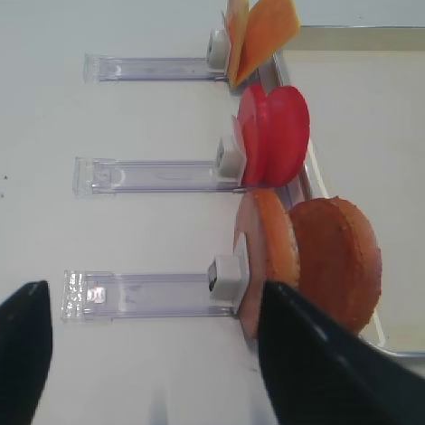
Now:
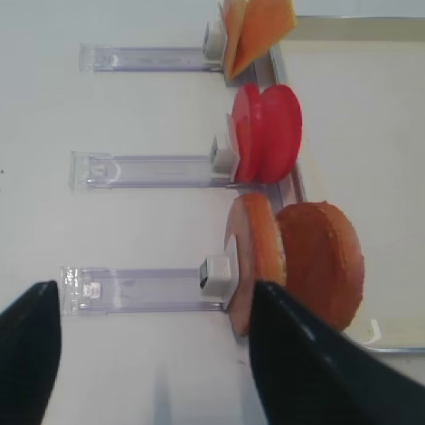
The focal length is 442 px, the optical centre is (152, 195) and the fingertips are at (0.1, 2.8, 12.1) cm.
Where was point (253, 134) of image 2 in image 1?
[260, 134]
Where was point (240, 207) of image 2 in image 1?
[249, 202]
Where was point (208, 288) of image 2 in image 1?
[217, 290]
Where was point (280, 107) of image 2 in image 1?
[287, 107]
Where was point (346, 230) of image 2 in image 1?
[361, 222]
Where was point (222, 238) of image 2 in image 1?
[231, 240]
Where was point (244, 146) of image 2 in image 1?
[251, 147]
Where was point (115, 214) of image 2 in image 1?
[120, 219]
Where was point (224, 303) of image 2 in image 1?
[234, 307]
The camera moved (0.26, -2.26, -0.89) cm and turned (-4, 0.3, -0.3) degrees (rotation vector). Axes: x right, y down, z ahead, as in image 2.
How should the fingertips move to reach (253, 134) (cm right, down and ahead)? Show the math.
Same point in image 1: (260, 134)
Lens distortion: small
Corrected for the turn = (260, 134) rotated by (4, -0.3, 0.3) degrees = (259, 103)
Parallax in y = 103 - 134 = -31 px
Pixels from centre = 103 - 195 = -92 px
Depth = (focal length * move down - pixels from centre * move ahead) / parallax = (442 * (-2.26) - (-92) * (-0.89)) / (-31) = (-998.92 - 81.88) / (-31) = -1080.8 / (-31) = 34.9 cm
Right of the camera = (x - centre x) * depth / focal length = (253 - 152) * 34.9 / 442 = 8.0 cm
Down from the camera = (y - centre y) * depth / focal length = (134 - 195) * 34.9 / 442 = -4.8 cm
From the fingertips = (right, down, depth) - fingertips = (8.0, -4.8, 34.9) - (0.1, 2.8, 12.1) = (7.9, -7.6, 22.8) cm
Between the fingers? no
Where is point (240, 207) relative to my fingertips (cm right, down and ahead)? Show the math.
Same point in image 1: (249, 202)
Lens distortion: small
Corrected for the turn = (249, 202) rotated by (4, -0.3, 0.3) degrees = (247, 172)
Parallax in y = 172 - 207 = -35 px
Pixels from centre = 172 - 195 = -23 px
Depth = (focal length * move down - pixels from centre * move ahead) / parallax = (442 * (-2.26) - (-23) * (-0.89)) / (-35) = (-998.92 - 20.47) / (-35) = -1019.39 / (-35) = 29.1 cm
Right of the camera = (x - centre x) * depth / focal length = (240 - 152) * 29.1 / 442 = 5.8 cm
Down from the camera = (y - centre y) * depth / focal length = (207 - 195) * 29.1 / 442 = 0.8 cm
From the fingertips = (right, down, depth) - fingertips = (5.8, 0.8, 29.1) - (0.1, 2.8, 12.1) = (5.7, -2.0, 17.0) cm
Between the fingers? no
